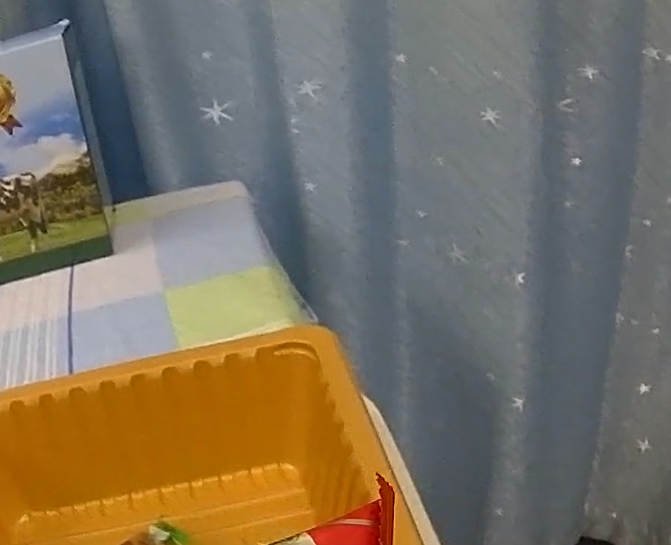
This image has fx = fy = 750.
**Question:** If I'm looking through this camera, how far away is the spot at column 645, row 435?
(1) 104.1 cm
(2) 204.6 cm
(3) 402.4 cm
**Answer:** (1)

**Question:** Depth to the spot at column 312, row 206, please.
(1) 57.2 cm
(2) 83.8 cm
(3) 39.0 cm
**Answer:** (2)

**Question:** i need the depth for the spot at column 273, row 511
(1) 35.9 cm
(2) 114.8 cm
(3) 64.2 cm
**Answer:** (1)

**Question:** The spot at column 587, row 311: how much farther than the spot at column 357, row 4?
(1) 96.1 cm
(2) 44.3 cm
(3) 20.4 cm
(4) 9.4 cm
**Answer:** (3)

